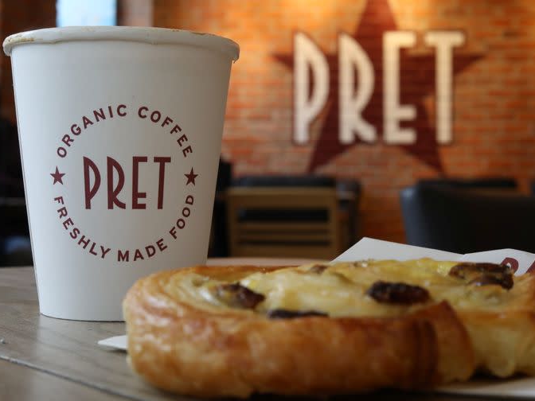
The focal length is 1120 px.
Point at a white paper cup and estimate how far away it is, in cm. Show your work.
Position in the image: (116, 156)
Opposite edges: (92, 318), (135, 29)
Size in the image = √((135 - 92)² + (318 - 29)²) = 292 px
Physical size ≈ 10.7 cm
Depth = focal length · physical size / size in the image = 1120 · 10.7 / 292 = 41.0 cm
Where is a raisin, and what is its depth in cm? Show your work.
Position in the image: (397, 293)
Opposite edges: (366, 290), (430, 296)
Size in the image = √((430 - 366)² + (296 - 290)²) = 64 px
Physical size ≈ 1.8 cm
Depth = focal length · physical size / size in the image = 1120 · 1.8 / 64 = 31.5 cm
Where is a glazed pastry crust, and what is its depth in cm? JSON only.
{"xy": [366, 339], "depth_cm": 29.2}
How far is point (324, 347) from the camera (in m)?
0.291
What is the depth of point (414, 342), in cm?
29.6
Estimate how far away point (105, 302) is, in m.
0.413
